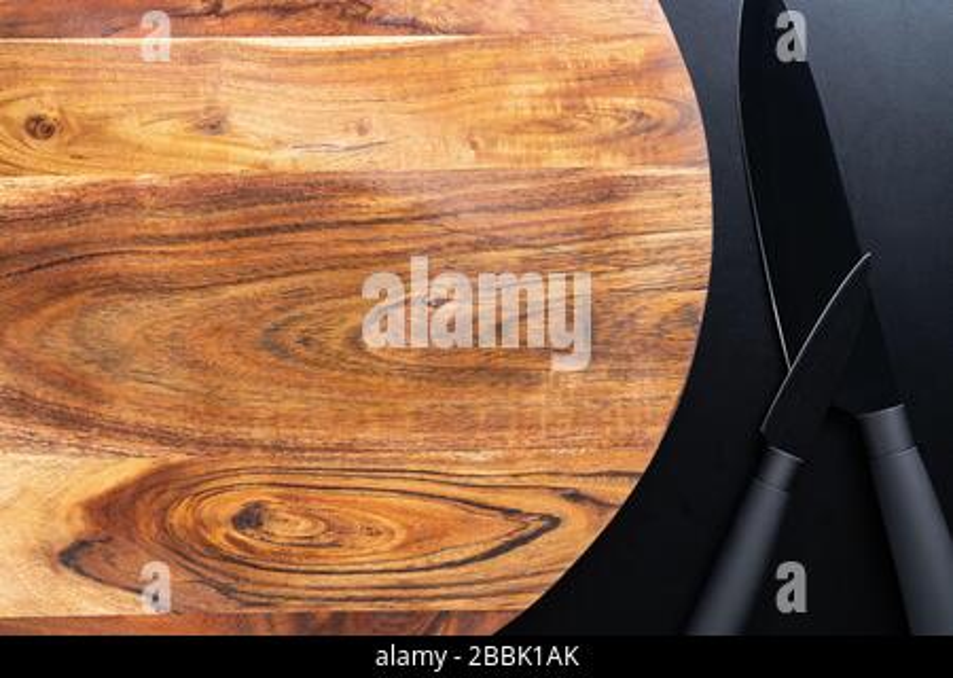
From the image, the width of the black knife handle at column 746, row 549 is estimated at 2.1 cm.
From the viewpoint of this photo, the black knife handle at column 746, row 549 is 60.8 cm away.
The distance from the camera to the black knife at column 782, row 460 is 60.9 cm.
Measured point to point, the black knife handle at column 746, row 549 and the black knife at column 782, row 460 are 4.2 cm apart.
